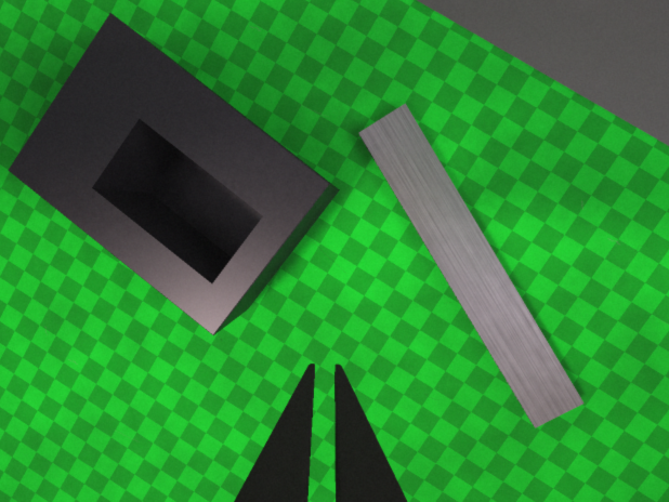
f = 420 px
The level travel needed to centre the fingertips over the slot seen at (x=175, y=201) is 0.103 m.
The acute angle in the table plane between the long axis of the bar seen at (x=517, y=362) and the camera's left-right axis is 59 degrees.
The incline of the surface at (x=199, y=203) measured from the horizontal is 0 degrees.
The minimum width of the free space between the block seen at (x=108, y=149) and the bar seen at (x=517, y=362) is 0.028 m.
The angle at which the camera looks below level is 82 degrees.
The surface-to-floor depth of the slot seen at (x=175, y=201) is 0.058 m.
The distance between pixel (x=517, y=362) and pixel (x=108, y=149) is 0.265 m.
